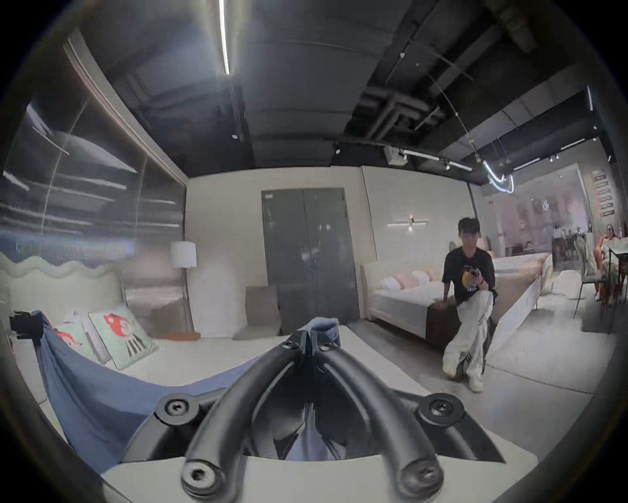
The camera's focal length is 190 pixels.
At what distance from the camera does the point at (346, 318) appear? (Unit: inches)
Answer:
117.4 in
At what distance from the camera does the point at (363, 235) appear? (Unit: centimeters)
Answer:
316.0 cm
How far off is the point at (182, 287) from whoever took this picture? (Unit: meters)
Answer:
2.341 m
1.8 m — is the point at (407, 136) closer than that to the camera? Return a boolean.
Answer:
False
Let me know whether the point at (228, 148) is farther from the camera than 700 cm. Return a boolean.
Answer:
False
